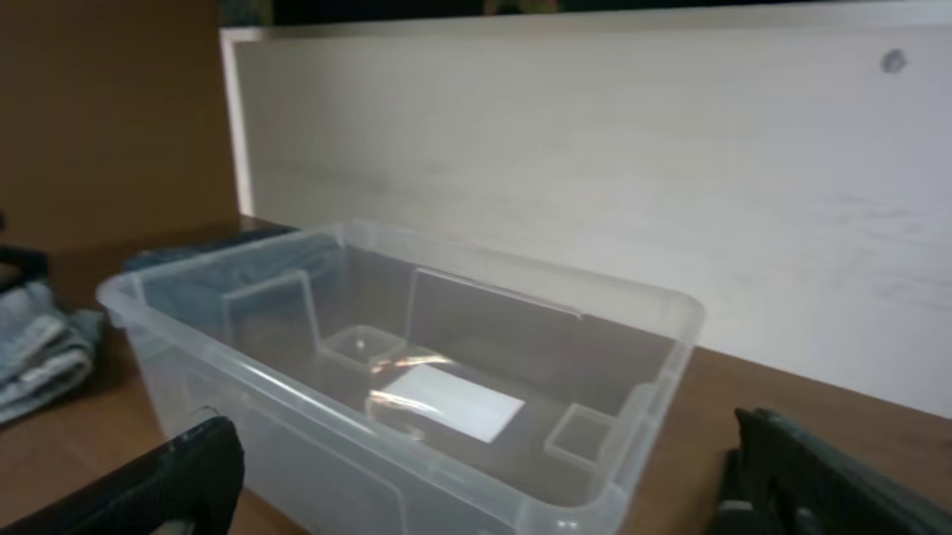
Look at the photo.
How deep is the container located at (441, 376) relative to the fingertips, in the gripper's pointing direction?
Looks like 33.4 cm.
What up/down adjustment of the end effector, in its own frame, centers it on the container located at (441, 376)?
It's 24.0 cm down.
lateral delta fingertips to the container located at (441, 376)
Probably 3.4 cm to the left.
